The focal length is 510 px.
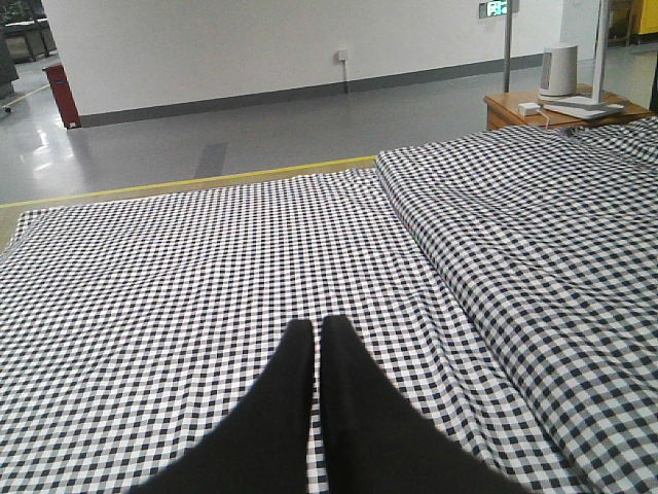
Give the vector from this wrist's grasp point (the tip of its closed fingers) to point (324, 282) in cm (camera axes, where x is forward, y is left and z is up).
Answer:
(84.8, -1.5, -7.8)

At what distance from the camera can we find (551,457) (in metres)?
0.586

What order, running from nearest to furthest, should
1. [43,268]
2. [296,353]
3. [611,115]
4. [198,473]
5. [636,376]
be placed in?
1. [198,473]
2. [296,353]
3. [636,376]
4. [43,268]
5. [611,115]

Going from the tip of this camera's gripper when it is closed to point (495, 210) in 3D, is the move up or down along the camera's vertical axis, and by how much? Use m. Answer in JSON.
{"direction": "up", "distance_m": 0.061}

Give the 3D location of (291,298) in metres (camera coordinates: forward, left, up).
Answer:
(0.929, 0.045, -0.134)

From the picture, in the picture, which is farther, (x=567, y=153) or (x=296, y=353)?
(x=567, y=153)

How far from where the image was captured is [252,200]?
4.549 feet

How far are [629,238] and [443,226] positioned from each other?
0.302 metres

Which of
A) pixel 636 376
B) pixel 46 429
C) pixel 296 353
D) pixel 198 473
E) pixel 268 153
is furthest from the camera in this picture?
pixel 268 153

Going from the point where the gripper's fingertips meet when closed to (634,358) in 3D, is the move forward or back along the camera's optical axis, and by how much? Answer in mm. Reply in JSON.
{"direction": "forward", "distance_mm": 476}

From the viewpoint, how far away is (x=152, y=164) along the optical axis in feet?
11.401

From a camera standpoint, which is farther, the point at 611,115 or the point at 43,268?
the point at 611,115

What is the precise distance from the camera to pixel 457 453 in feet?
0.216

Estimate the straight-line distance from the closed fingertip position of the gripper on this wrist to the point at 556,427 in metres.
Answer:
0.568

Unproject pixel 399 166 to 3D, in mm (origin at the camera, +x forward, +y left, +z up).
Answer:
(1316, -215, 154)

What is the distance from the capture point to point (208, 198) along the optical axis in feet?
4.726

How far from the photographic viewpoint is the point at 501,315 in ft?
2.378

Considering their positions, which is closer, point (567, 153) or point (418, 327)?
point (418, 327)

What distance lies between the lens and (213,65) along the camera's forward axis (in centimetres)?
448.7

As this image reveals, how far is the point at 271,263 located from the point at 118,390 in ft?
1.274

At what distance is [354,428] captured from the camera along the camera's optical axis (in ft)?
0.241

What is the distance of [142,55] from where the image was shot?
439.0 cm

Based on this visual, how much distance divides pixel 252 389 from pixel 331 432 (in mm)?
20

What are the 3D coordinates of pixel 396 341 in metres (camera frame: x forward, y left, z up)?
(0.790, -0.124, -0.179)

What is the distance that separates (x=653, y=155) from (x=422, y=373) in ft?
2.885

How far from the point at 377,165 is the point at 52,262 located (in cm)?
84.7

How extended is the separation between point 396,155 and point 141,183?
2.202 meters
